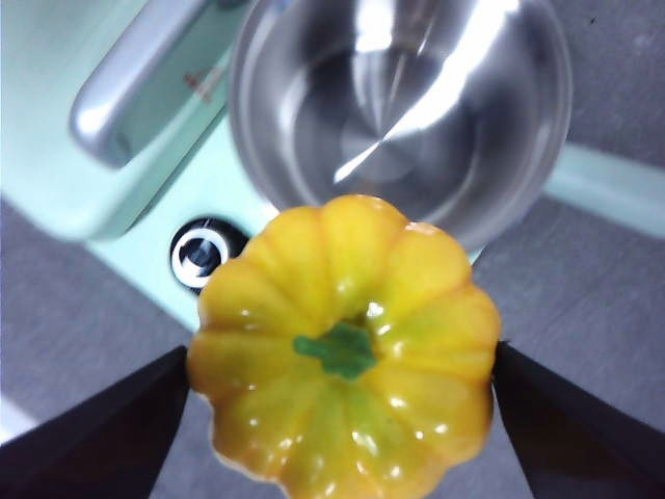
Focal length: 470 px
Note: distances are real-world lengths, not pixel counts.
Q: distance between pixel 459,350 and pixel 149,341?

Roughly 30.9 cm.

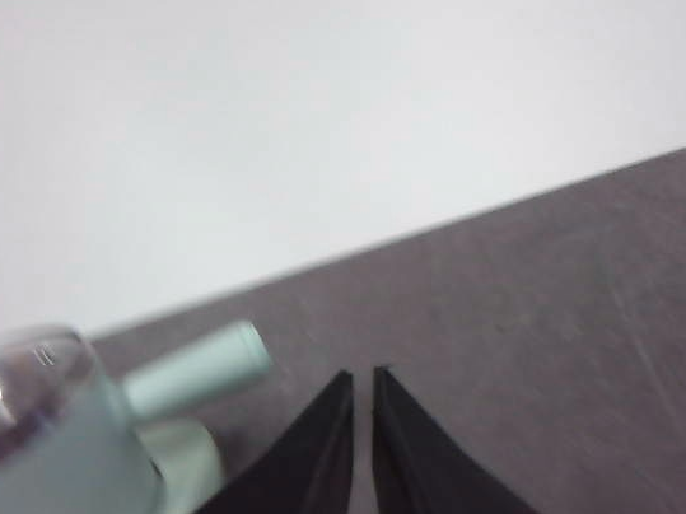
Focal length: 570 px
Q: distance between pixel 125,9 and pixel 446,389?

Roughly 56.3 cm.

